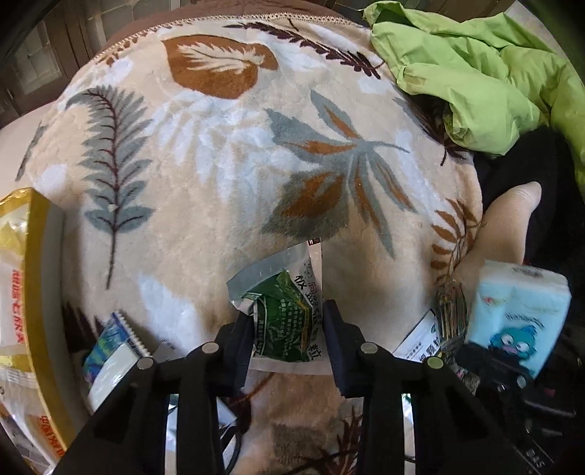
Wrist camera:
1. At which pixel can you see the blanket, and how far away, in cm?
<219, 204>, 13.4 centimetres
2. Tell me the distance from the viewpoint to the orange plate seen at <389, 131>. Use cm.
I don't see an orange plate.
